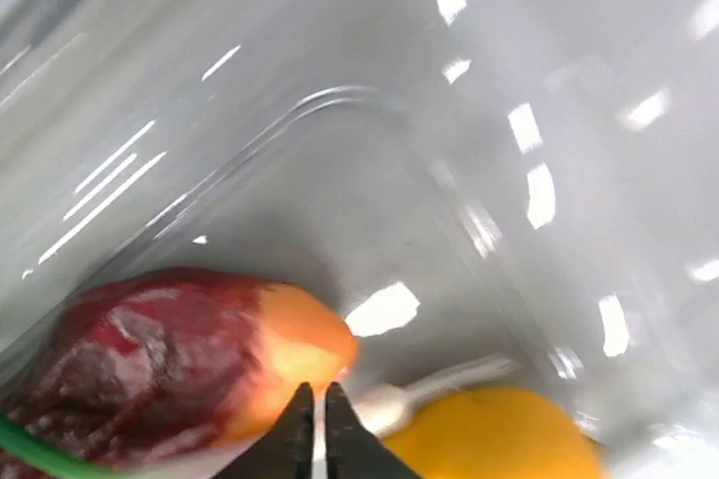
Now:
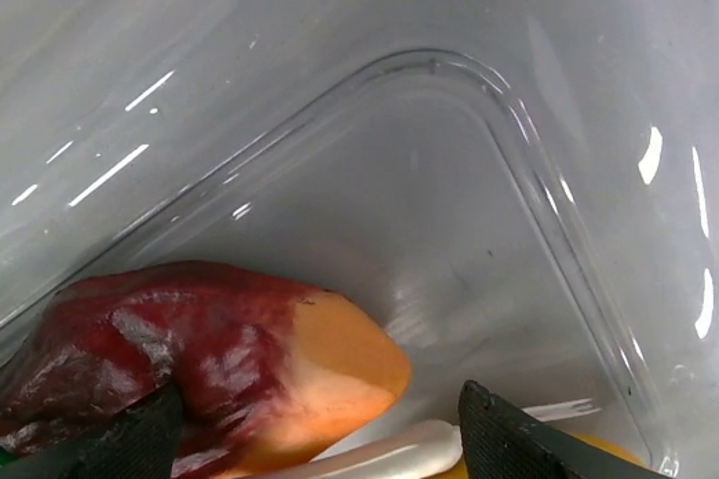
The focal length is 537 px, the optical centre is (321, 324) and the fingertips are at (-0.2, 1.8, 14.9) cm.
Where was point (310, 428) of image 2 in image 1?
[282, 393]
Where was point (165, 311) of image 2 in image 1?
[158, 308]
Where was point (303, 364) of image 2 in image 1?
[271, 341]
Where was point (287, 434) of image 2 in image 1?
[263, 400]
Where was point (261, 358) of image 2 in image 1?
[236, 339]
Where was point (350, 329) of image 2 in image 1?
[306, 310]
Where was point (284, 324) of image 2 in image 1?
[253, 310]
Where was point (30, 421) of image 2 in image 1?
[48, 411]
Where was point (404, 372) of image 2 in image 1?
[352, 343]
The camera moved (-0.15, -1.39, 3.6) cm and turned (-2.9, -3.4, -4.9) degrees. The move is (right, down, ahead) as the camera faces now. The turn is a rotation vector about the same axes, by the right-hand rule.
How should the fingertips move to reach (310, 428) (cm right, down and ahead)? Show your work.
In image 1: (282, 393)
Lens distortion: small
With the camera's turn undone = (282, 393) rotated by (2.9, 3.4, 4.9) degrees = (309, 363)
Shift in y = 363 - 428 = -65 px
Pixels from centre = 363 - 324 = 39 px
Depth = (focal length * move down - pixels from centre * move ahead) / shift = (537 * (-1.39) - 39 * 3.6) / (-65) = (-746.43 - 140.4) / (-65) = -886.83 / (-65) = 13.6 cm
Right of the camera = (x - centre x) * depth / focal length = (310 - 321) * 13.6 / 537 = -0.3 cm
Down from the camera = (y - centre y) * depth / focal length = (428 - 324) * 13.6 / 537 = 2.6 cm
Offset = (right, down, depth) - fingertips = (-0.3, 2.6, 13.6) - (-0.2, 1.8, 14.9) = (-0.1, 0.8, -1.3) cm
Between the fingers? yes
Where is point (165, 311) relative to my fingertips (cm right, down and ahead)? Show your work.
In image 1: (158, 308)
Lens distortion: small
With the camera's turn undone = (158, 308) rotated by (2.9, 3.4, 4.9) degrees = (195, 269)
Shift in y = 269 - 311 = -42 px
Pixels from centre = 269 - 324 = -55 px
Depth = (focal length * move down - pixels from centre * move ahead) / shift = (537 * (-1.39) - (-55) * 3.6) / (-42) = (-746.43 - (-198)) / (-42) = -548.43 / (-42) = 13.1 cm
Right of the camera = (x - centre x) * depth / focal length = (165 - 321) * 13.1 / 537 = -3.8 cm
Down from the camera = (y - centre y) * depth / focal length = (311 - 324) * 13.1 / 537 = -0.3 cm
Offset = (right, down, depth) - fingertips = (-3.8, -0.3, 13.1) - (-0.2, 1.8, 14.9) = (-3.6, -2.1, -1.8) cm
Between the fingers? no
